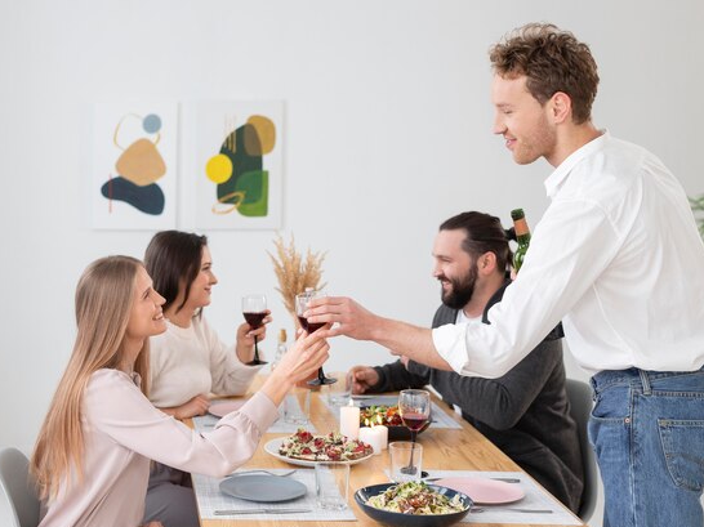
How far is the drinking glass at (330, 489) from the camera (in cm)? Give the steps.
Edges: (332, 461), (332, 510)
Actual size ~ 10.5 cm
Apparent size = 510 - 461 = 49 px
Focal length ~ 1000 px
Distance from the camera = focal length * actual size / apparent size = 1000 * 10.5 / 49 = 214.3 cm
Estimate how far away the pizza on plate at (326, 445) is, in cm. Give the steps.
Edges: (281, 442), (373, 452)
Actual size ~ 23.6 cm
Apparent size = sqrt((373 - 281)**2 + (452 - 442)**2) = 93 px
Distance from the camera = focal length * actual size / apparent size = 1000 * 23.6 / 93 = 253.8 cm
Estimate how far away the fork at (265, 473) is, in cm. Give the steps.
Edges: (229, 474), (295, 473)
Actual size ~ 15.9 cm
Apparent size = sqrt((295 - 229)**2 + (474 - 473)**2) = 66 px
Distance from the camera = focal length * actual size / apparent size = 1000 * 15.9 / 66 = 240.9 cm
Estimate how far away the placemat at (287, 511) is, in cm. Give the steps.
Edges: (198, 505), (349, 505)
Actual size ~ 33.1 cm
Apparent size = 349 - 198 = 151 px
Distance from the camera = focal length * actual size / apparent size = 1000 * 33.1 / 151 = 219.2 cm
